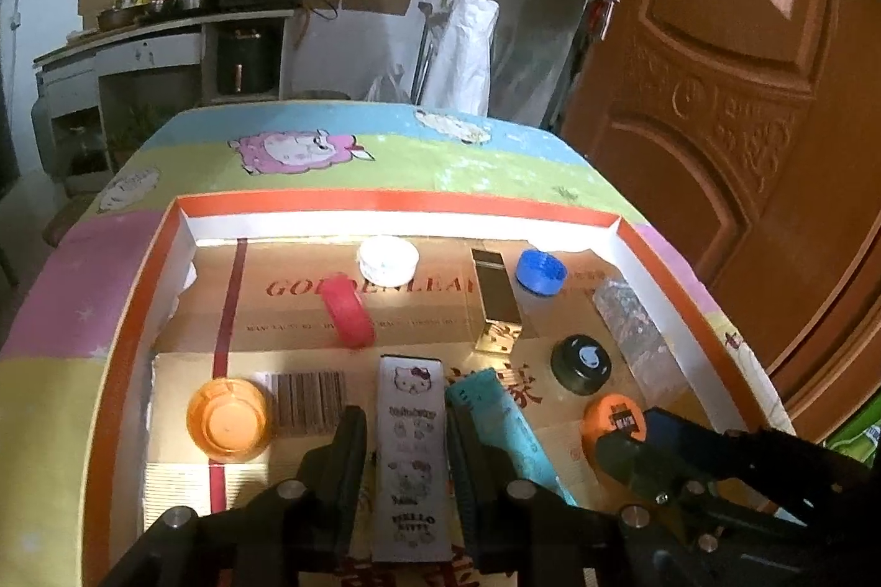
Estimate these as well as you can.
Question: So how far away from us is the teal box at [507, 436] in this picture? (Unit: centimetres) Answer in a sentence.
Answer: Seen from the camera, the teal box at [507, 436] lies at a depth of 13.1 centimetres.

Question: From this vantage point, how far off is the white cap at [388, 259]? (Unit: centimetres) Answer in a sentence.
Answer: In this image, the depth of the white cap at [388, 259] is roughly 19.5 centimetres.

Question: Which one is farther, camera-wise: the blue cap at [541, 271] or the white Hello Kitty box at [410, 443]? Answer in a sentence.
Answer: Looking at the blue cap at [541, 271] and the white Hello Kitty box at [410, 443], the one further back is the blue cap.

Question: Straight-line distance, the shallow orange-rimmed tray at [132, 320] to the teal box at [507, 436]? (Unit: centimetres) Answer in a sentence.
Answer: distance from the shallow orange-rimmed tray at [132, 320] to the teal box at [507, 436] is roughly 15.2 centimetres

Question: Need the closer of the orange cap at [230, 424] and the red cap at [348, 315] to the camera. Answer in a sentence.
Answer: Comparing the orange cap at [230, 424] with the red cap at [348, 315], the nearer to the camera is the orange cap.

